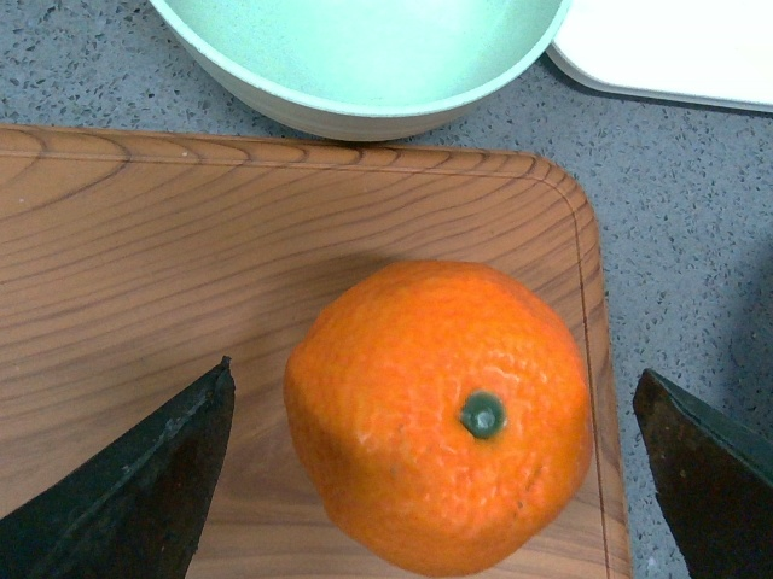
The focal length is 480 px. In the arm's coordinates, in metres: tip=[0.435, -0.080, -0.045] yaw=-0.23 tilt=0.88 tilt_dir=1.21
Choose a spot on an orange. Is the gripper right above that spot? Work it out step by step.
Orange: at (439, 398)
Where the gripper would land: (434, 384)
Offset right in the image ~ -0.002 m
Offset up in the image ~ -0.005 m
Image right, in the arm's axes = (cos(yaw), sin(yaw)) = (cos(-0.23), sin(-0.23)) = (0.974, -0.228)
Image up, in the arm's axes = (-sin(yaw), cos(yaw)) = (0.228, 0.974)
Move = offset right * image right + offset up * image up = -0.002 * (0.974, -0.228) + (-0.005) * (0.228, 0.974) = (-0.003, -0.004) m
Target = tip + move = (0.435, -0.080) + (-0.003, -0.004) = (0.432, -0.084) m
Distance to move = sqrt((-0.003)**2 + (-0.004)**2) = 0.005 m
Lined up (within 0.02 m)? 0.005 < 0.02, so yes
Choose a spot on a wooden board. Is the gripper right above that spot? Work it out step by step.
Wooden board: at (160, 253)
Where the gripper would land: (434, 384)
Offset right in the image ~ -0.075 m
Offset up in the image ~ 0.047 m
Image right, in the arm's axes = (cos(yaw), sin(yaw)) = (cos(-0.23), sin(-0.23)) = (0.974, -0.228)
Image up, in the arm's axes = (-sin(yaw), cos(yaw)) = (0.228, 0.974)
Move = offset right * image right + offset up * image up = -0.075 * (0.974, -0.228) + 0.047 * (0.228, 0.974) = (-0.062, 0.063) m
Target = tip + move = (0.435, -0.080) + (-0.062, 0.063) = (0.373, -0.017) m
Distance to move = sqrt((-0.062)**2 + 0.063**2) = 0.088 m
Lined up (within 0.02 m)? 0.088 >= 0.02, so no
